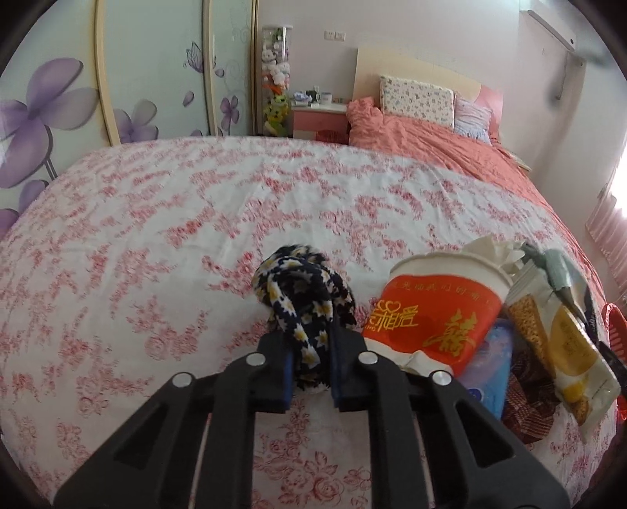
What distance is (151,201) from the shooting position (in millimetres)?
238

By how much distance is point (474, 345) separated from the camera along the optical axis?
0.095 m

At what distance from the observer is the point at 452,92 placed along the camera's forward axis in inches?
55.92

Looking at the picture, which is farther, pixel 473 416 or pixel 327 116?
pixel 327 116

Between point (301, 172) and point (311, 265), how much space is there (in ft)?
0.686

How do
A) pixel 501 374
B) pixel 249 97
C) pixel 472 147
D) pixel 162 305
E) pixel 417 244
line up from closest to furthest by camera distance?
pixel 501 374 → pixel 162 305 → pixel 417 244 → pixel 472 147 → pixel 249 97

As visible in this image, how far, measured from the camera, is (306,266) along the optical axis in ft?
0.362

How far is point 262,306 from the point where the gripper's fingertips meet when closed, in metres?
0.045

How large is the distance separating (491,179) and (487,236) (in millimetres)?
1273

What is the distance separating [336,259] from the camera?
0.639 ft

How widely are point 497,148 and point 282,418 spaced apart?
2.384 metres

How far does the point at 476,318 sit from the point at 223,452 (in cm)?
12.3

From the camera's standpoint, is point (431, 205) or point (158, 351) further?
point (431, 205)

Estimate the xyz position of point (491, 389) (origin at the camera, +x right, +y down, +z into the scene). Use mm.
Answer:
(100, 74, 91)

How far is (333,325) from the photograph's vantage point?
10.0 centimetres

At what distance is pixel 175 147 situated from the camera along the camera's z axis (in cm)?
35.4

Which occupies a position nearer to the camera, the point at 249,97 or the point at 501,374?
the point at 501,374

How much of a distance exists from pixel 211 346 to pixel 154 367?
0.044m

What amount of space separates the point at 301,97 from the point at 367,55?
0.682 meters

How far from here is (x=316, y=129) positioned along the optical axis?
166.9 cm

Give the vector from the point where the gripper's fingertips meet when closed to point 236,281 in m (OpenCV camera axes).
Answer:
(-0.056, -0.016, 0.043)

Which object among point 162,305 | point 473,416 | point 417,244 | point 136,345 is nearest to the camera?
point 473,416

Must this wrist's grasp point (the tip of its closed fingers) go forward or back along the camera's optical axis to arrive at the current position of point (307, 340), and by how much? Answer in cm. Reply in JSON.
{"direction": "back", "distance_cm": 3.7}

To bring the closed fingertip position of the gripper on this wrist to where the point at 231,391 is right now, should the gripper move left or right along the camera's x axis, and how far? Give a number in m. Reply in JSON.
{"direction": "left", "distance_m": 0.024}

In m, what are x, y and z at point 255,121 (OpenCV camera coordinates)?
(-0.521, -1.243, 1.926)

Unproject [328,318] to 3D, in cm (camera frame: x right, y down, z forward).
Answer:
(0.7, 2.7, 10.2)

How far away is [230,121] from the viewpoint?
1.491m
